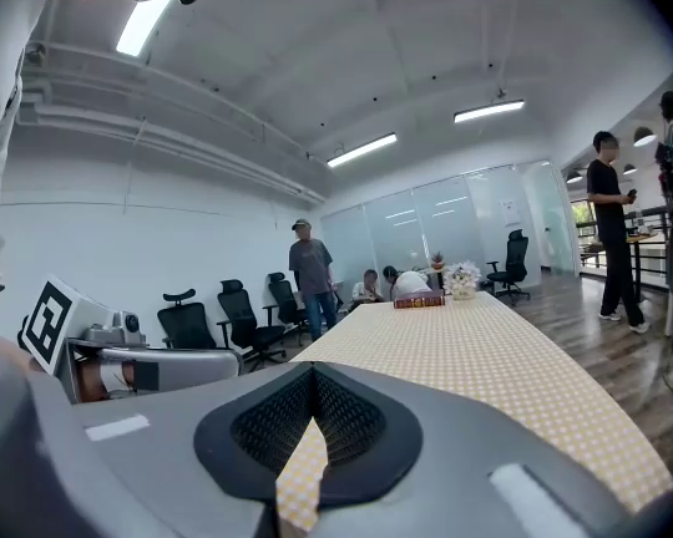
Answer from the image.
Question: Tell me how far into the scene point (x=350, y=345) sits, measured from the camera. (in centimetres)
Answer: 67.5 centimetres from the camera.

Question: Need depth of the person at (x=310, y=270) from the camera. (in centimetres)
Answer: It's roughly 215.3 centimetres from the lens.

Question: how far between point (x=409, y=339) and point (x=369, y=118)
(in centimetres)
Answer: I get 349.1 centimetres.

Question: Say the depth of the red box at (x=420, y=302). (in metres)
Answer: I'd say 0.976 metres.

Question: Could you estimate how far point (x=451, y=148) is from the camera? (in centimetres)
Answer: I'd estimate 308.1 centimetres.

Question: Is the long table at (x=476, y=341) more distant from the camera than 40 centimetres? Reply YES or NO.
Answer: YES.

